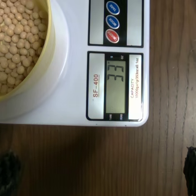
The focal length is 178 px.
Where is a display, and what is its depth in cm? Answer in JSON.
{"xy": [116, 86], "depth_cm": 17.5}
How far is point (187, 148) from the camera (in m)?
0.184
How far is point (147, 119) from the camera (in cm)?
18.9
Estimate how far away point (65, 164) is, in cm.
19.1
